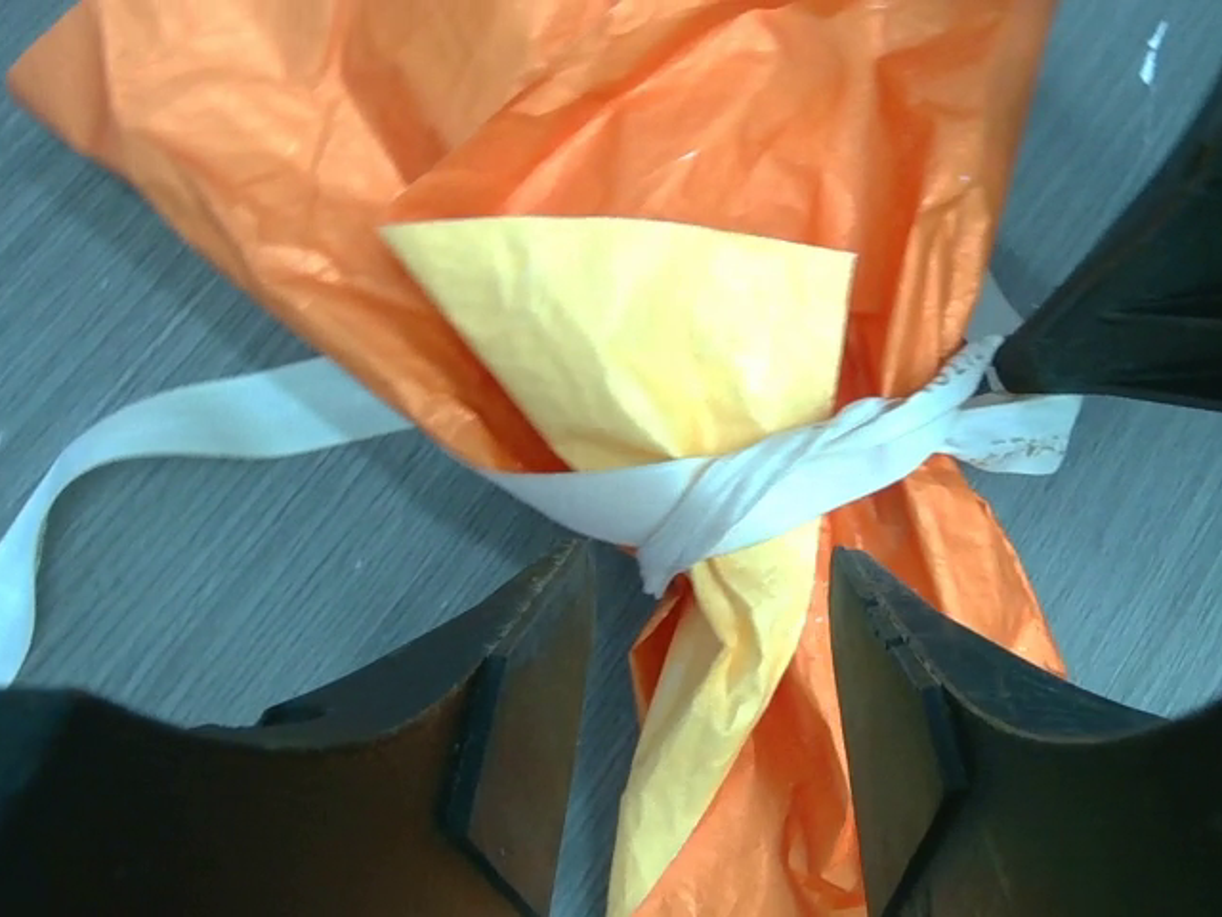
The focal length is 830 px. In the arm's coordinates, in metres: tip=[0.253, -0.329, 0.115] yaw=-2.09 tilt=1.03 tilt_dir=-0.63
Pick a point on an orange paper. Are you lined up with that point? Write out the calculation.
Orange paper: pixel (304, 123)
Spot straight below the gripper: (674, 566)
Gap right in the image: about -0.092 m
Gap up in the image: about 0.109 m
Image right, in the arm's axes = (cos(yaw), sin(yaw)) = (cos(-2.09), sin(-2.09)) = (-0.496, -0.868)
Image up, in the arm's axes = (-sin(yaw), cos(yaw)) = (0.868, -0.496)
Move = gap right * image right + gap up * image up = -0.092 * (-0.496, -0.868) + 0.109 * (0.868, -0.496) = (0.140, 0.026) m
New position = tip + move = (0.253, -0.329) + (0.140, 0.026) = (0.393, -0.303) m
Distance to move = sqrt(0.140^2 + 0.026^2) = 0.142 m
Lined up (within 0.02 m)? 0.142 >= 0.02, so no
